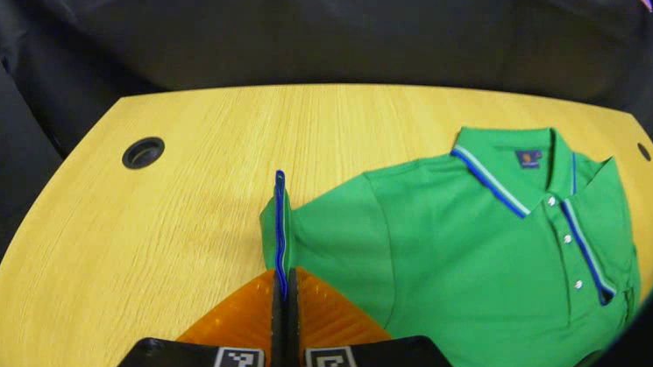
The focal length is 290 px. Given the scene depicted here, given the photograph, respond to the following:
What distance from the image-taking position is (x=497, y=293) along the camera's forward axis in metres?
0.152

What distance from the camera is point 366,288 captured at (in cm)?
16.5

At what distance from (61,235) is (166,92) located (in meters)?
0.280

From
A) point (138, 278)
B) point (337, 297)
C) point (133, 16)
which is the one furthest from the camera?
point (133, 16)

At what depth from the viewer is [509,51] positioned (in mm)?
285

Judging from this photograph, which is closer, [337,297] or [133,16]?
[337,297]

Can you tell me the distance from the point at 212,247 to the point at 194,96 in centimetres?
25.4

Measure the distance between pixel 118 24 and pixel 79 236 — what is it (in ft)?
1.036

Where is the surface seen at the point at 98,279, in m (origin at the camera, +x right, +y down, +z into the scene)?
(-0.165, 0.089, 0.147)

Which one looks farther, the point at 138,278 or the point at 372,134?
the point at 372,134

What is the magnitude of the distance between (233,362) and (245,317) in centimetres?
3.6

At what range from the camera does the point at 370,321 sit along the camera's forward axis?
9.6cm

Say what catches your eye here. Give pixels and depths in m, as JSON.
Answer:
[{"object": "green polo shirt", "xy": [476, 267], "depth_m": 0.168}, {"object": "wooden table", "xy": [153, 250], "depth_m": 0.172}]

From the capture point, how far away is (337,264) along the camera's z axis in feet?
0.581

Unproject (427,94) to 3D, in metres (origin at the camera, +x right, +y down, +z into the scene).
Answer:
(0.133, -0.126, 0.328)

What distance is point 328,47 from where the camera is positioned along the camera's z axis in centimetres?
30.5

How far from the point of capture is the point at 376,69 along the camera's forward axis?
33.0cm

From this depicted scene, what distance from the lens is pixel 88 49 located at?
10.21 inches
